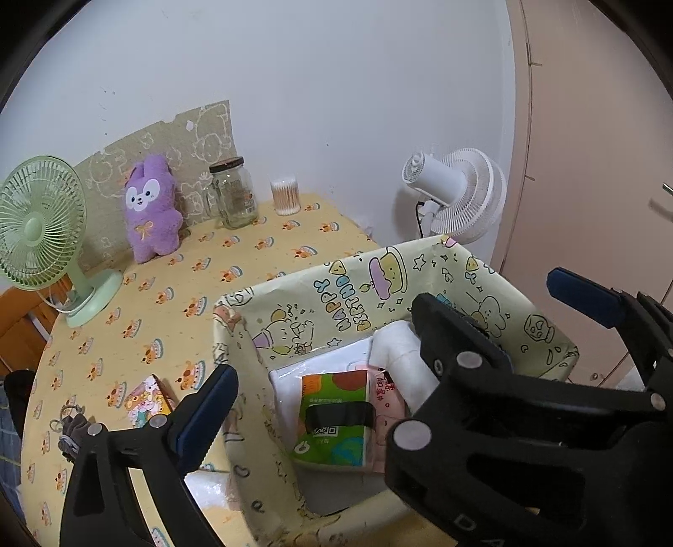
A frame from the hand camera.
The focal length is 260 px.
### Please report the distance between the lens and the cartoon-print storage box located at (543, 337). Report lengths in inches. A rough figure will do. Format: JSON
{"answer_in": 5}

### Say the depth of the purple plush bunny located at (152, 208). Report lengths in inches. A rough figure will do. Format: JSON
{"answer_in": 16}

### depth of the pink pack located at (389, 404)
Report lengths in inches. A rough figure will do. Format: JSON
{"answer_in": 7}

### Between the spot at (269, 305) and the yellow tablecloth located at (236, 274), which is further from where the shot was taken? Format: JSON
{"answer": "yellow tablecloth located at (236, 274)"}

